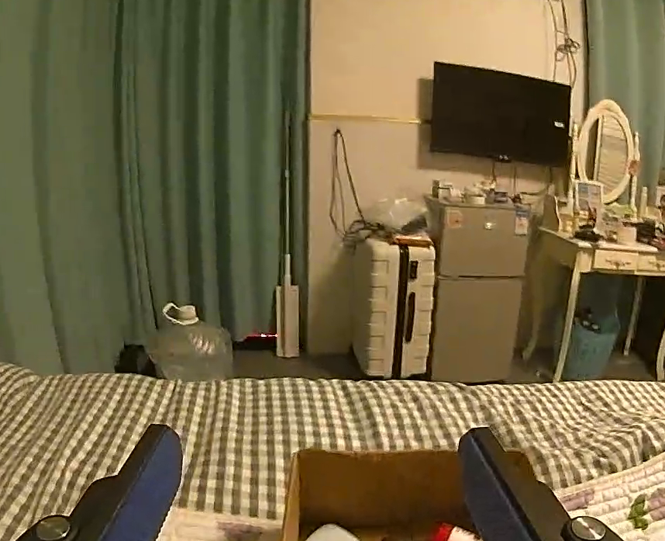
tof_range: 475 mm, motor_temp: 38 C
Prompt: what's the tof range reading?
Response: The ToF range reads 475 mm.

Prompt: Which is further into the scene, the teal curtains at pixel x=63, y=128 or the spot at x=111, y=539?
Response: the teal curtains at pixel x=63, y=128

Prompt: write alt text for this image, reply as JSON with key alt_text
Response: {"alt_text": "Bedroom seen from a gripper above an open cardboard box on a bed, with furniture and appliances along the far wall"}

Prompt: So how far away from us is the spot at x=662, y=407 in this picture?
Response: 23.6 in

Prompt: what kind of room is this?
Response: a bedroom

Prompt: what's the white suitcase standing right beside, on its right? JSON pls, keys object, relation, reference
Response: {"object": "white suitcase", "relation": "next to", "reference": "grey fridge"}

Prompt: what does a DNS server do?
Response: It translates domain names into IP addresses.

Prompt: the depth at the spot at x=260, y=363?
Response: 90.1 in

